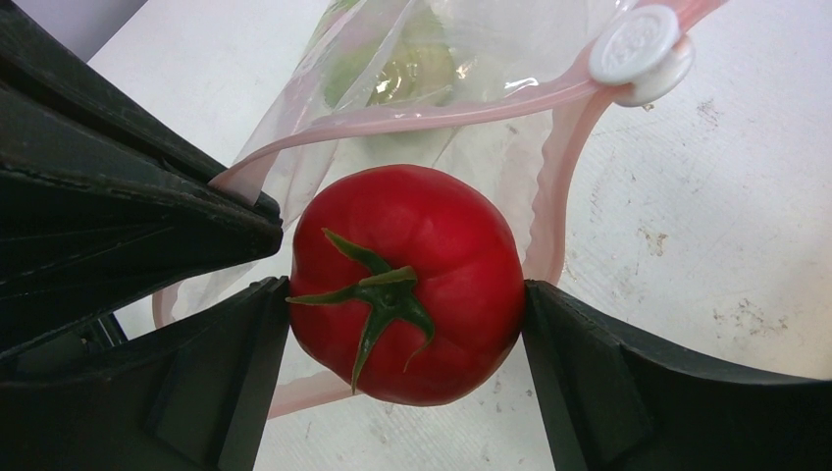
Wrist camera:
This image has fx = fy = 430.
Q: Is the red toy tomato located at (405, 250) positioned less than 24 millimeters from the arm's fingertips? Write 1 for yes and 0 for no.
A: 0
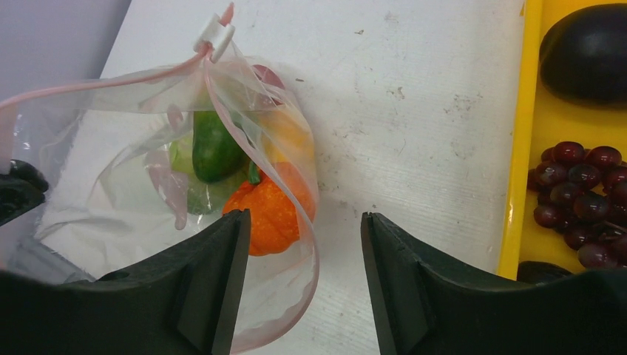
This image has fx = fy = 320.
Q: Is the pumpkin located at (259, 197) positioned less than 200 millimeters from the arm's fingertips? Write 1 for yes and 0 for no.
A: 1
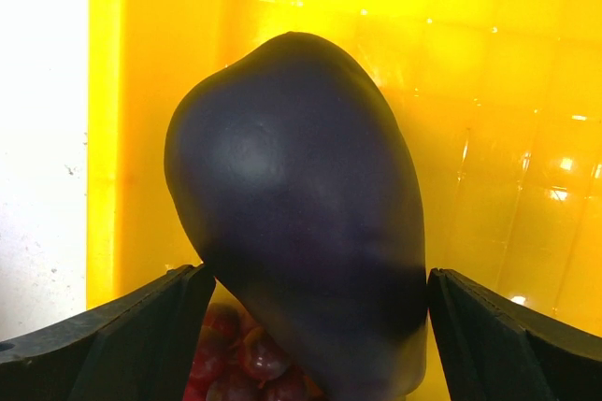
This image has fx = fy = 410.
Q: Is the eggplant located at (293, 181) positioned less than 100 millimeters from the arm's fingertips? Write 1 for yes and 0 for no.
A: 1
